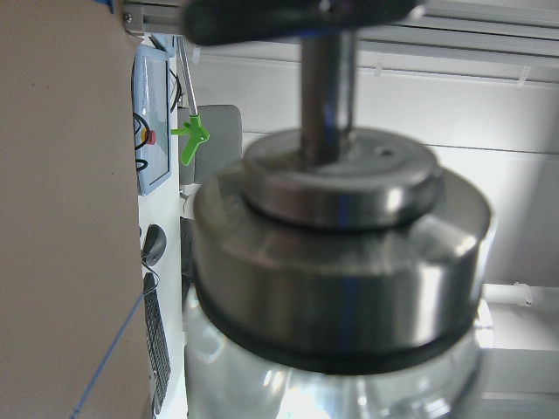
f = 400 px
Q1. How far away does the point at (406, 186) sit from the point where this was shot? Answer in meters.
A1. 0.246 m.

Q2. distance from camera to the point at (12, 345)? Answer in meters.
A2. 0.301 m.

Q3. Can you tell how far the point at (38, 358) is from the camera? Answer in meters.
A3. 0.339 m.

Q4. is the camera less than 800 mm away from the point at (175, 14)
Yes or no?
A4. Yes.

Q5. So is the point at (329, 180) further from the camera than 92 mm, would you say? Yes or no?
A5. Yes.

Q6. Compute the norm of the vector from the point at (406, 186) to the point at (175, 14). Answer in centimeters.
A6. 35.4 cm.

